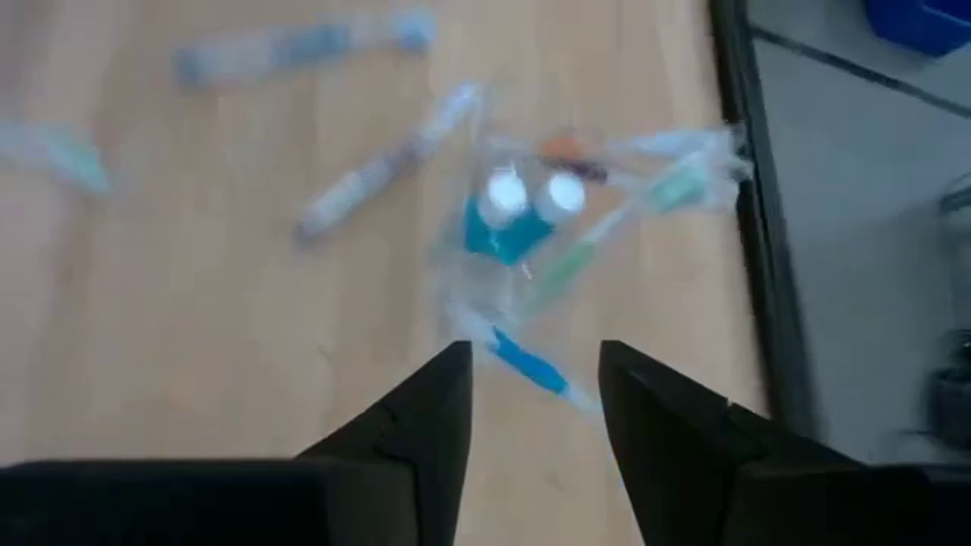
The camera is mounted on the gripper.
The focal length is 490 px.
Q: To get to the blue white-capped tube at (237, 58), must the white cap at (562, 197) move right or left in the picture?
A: Left
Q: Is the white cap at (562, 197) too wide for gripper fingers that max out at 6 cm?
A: No
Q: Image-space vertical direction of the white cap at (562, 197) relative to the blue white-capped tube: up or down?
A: Down
